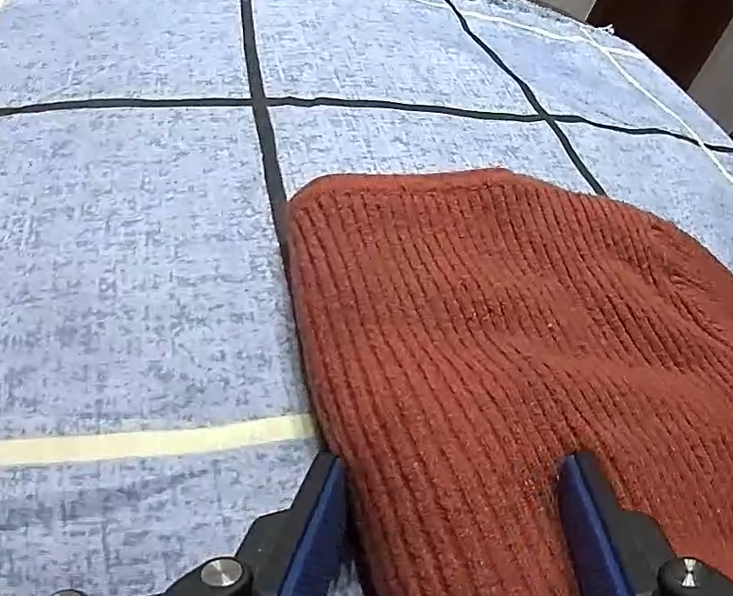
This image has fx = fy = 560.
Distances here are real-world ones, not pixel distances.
How far is the spot at x=595, y=305 away from the spot at x=516, y=38?
Answer: Roughly 29.2 cm.
Distance from the spot at x=539, y=554 to the spot at x=610, y=165?
Answer: Roughly 23.7 cm.
Tell me how far it is between the spot at x=122, y=262 and the spot at x=494, y=258.
Answer: Roughly 11.7 cm.
Compute the depth of the spot at x=595, y=305 in camera coordinates.
Answer: Roughly 16.3 cm.
For the spot at x=610, y=165 and the spot at x=494, y=258, how much farther from the camera is the first?
Answer: Roughly 10.7 cm.
What depth does the camera see the spot at x=539, y=554 at?
Answer: Roughly 10.1 cm.
How far back from the lens is the spot at x=516, y=38?
Answer: Roughly 37.5 cm.
Looking at this photo, what's the depth of the spot at x=264, y=135?
Answer: Roughly 21.9 cm.
